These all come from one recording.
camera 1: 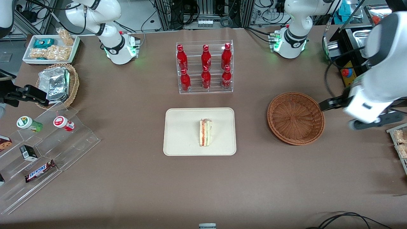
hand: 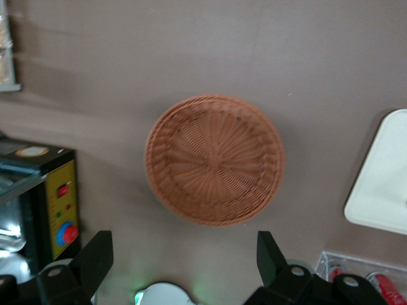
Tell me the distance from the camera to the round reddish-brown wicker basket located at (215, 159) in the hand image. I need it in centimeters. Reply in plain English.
Somewhere near 55.8 cm.
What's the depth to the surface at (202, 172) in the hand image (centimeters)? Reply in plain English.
It's 57.0 cm away.
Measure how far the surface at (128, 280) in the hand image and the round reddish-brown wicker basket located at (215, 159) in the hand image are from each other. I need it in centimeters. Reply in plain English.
About 47.1 cm.
